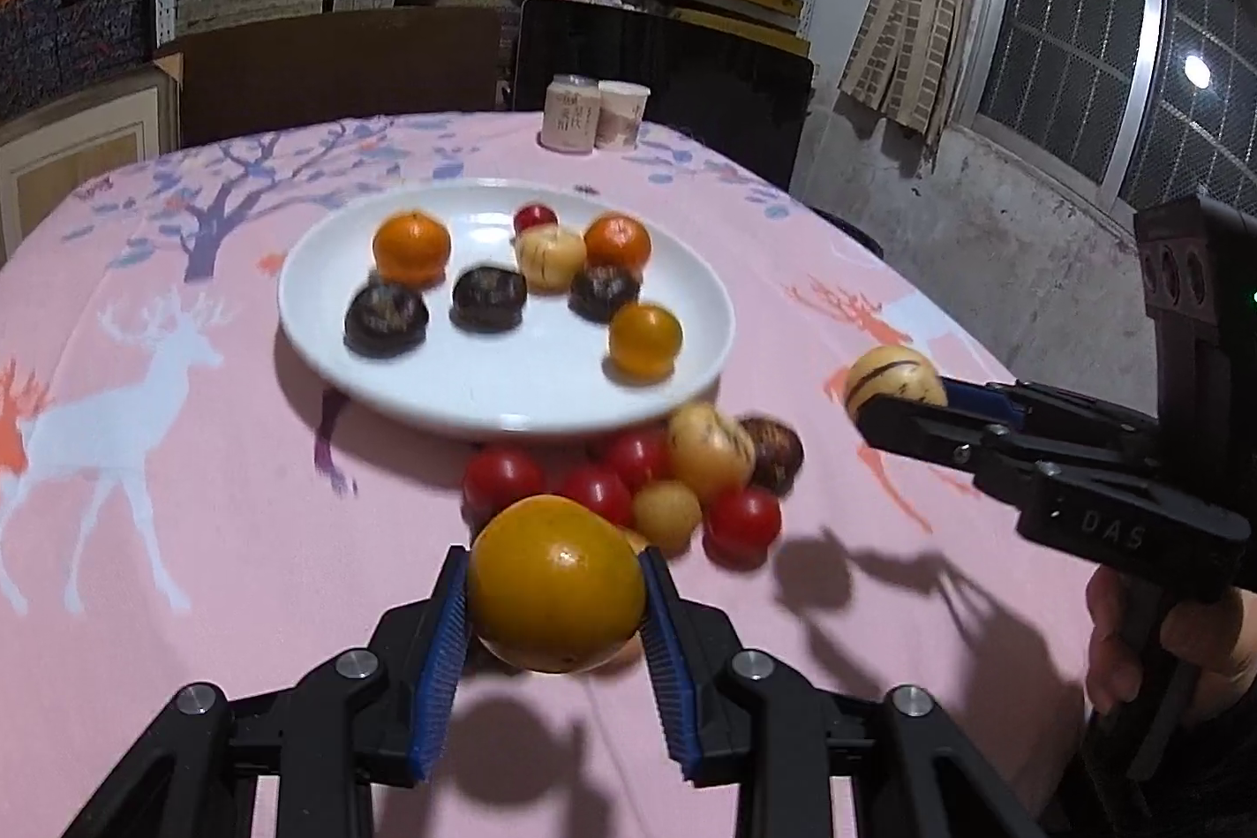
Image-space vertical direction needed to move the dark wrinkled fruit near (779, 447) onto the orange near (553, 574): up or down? Down
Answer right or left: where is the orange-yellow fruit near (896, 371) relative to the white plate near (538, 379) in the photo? Right
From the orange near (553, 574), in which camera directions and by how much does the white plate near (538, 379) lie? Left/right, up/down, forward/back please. Left: 7 millimeters, up: 51 millimeters and forward: 174 millimeters
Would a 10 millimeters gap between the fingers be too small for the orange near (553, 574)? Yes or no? Yes
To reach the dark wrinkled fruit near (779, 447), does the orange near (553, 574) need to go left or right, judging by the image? Right
